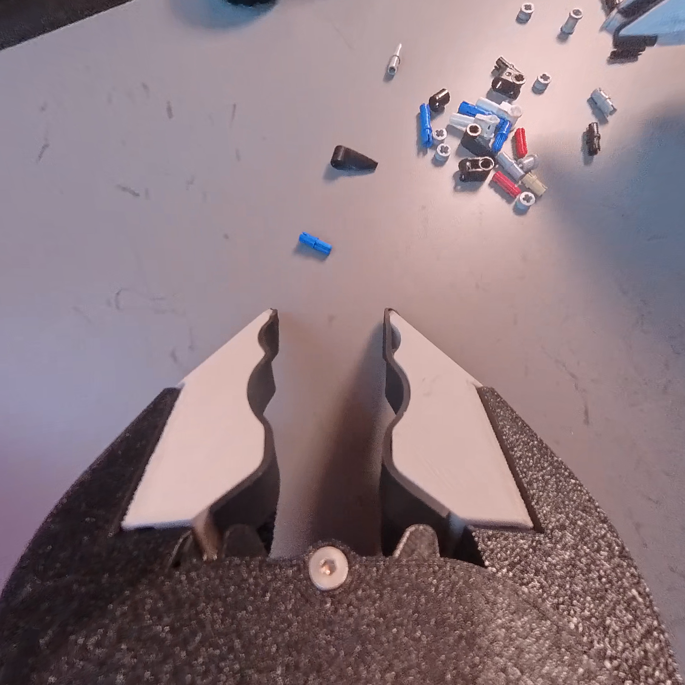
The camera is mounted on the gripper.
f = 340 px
(1) Check whether the spot at pixel column 315, row 377 lies at a greater depth than the spot at pixel column 677, row 115. Reply YES or NO.
Solution: NO
(2) Work out how far the spot at pixel column 677, row 115 is from the spot at pixel column 169, row 227. In inches, please.
Solution: 10.6
(3) Tell me the distance from the camera to the spot at pixel column 453, row 316. In inches, please.
Solution: 6.2
(4) Find the distance between the spot at pixel column 450, row 205 and the camera. In inches, please.
Solution: 6.8
(5) How far into the scene is the spot at pixel column 421, row 292, counting from the camera? In inches, please.
Solution: 6.3
